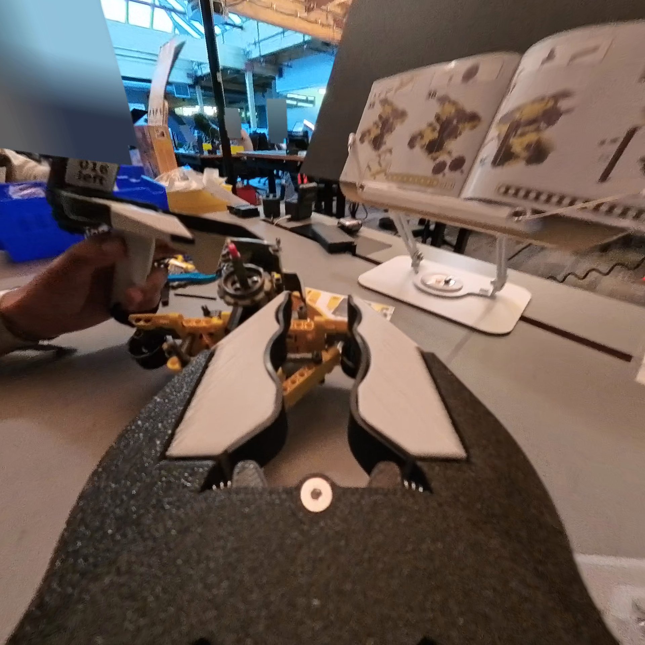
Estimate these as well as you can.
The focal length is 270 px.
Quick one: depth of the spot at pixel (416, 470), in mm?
63
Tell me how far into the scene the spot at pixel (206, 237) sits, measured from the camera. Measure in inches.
10.7
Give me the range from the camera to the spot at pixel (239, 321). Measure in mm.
201
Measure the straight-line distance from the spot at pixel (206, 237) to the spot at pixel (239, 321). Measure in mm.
124
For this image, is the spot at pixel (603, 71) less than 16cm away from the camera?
nope
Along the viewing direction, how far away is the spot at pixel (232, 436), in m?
0.067
